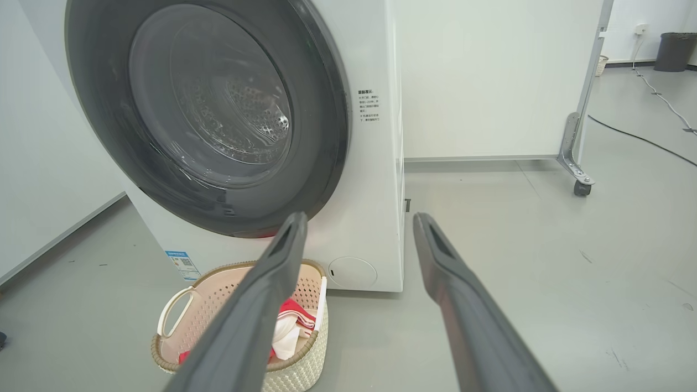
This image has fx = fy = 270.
**Compute the depth of the spot at (99, 57) in camera coordinates. No need to be exact.**
387 millimeters

**Compute the depth of the spot at (492, 66) in camera coordinates. No need to be exact.**
812 millimeters

**Compute the depth of the spot at (130, 214) in camera coordinates. No need to be exact.**
1106 millimeters

**Compute the depth of the spot at (370, 377) in camera coordinates. No need to be exact.**
467 millimeters

**Compute the depth of the spot at (568, 249) in camera coordinates. No need to be exact.**
659 millimeters

**Compute the depth of the spot at (541, 191) in camera coordinates. No need to be exact.**
883 millimeters

**Taking depth into account, what's the distance between the spot at (99, 57) and the spot at (127, 350)? No need to be exact.**
585 millimeters

**Report the depth value at the spot at (127, 350). No need to be exact.**
572 millimeters

